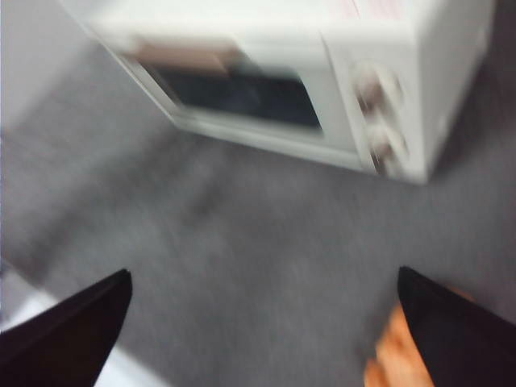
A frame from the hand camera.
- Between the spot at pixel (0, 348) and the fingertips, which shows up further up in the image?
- The fingertips.
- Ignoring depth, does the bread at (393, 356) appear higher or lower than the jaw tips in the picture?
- Lower.
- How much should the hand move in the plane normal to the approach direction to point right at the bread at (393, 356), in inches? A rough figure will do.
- 4 in right, 6 in down.
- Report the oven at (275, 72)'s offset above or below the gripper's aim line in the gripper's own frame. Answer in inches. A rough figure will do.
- 2 in up.
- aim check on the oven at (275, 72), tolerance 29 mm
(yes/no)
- No.
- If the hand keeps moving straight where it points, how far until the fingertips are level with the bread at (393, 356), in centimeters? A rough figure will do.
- 11 cm.
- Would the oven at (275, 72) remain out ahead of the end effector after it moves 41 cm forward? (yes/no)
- No.
